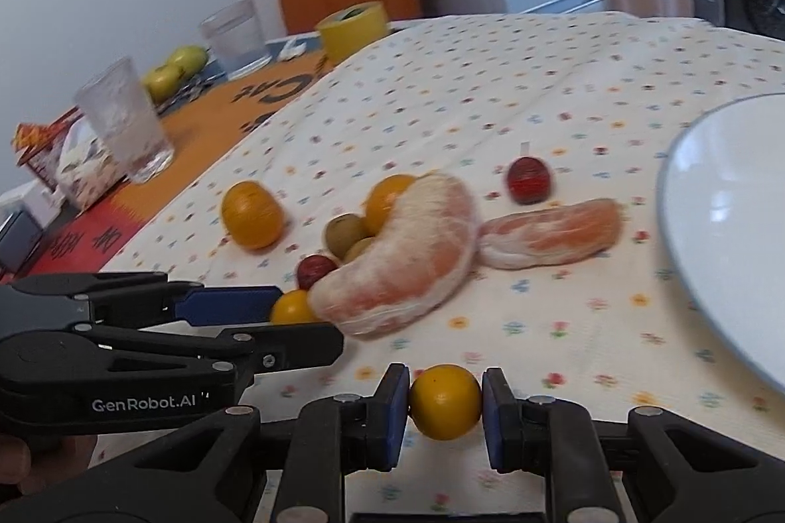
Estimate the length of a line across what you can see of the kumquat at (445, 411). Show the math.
True span ≈ 2.1 cm
Edge pixels: (445, 364), (445, 441)
Span in the image = 441 - 364 = 77 px
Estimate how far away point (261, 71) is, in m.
0.619
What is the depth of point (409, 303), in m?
0.219
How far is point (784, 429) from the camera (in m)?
0.140
